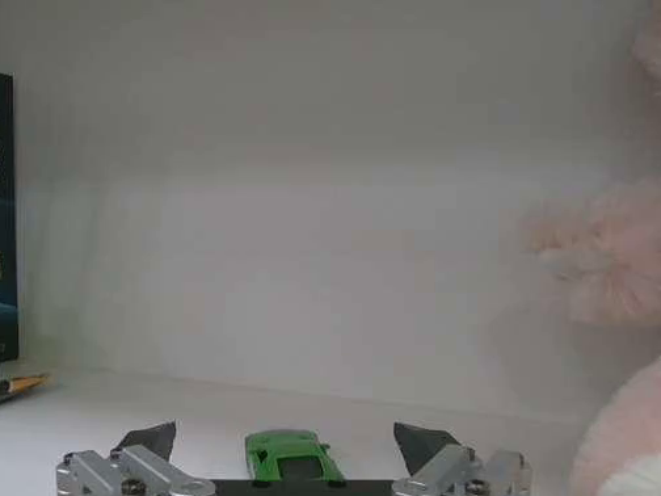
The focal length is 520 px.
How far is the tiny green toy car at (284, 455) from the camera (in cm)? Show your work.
Actual size: about 3.7 cm
Edge pixels: (247, 455), (328, 455)
Size in pixels = 328 - 247 = 81 px
Depth = focal length * actual size / size in pixels = 520 * 3.7 / 81 = 23.8 cm
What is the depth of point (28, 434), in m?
0.31
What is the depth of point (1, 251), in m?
0.47
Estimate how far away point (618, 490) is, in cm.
13.5
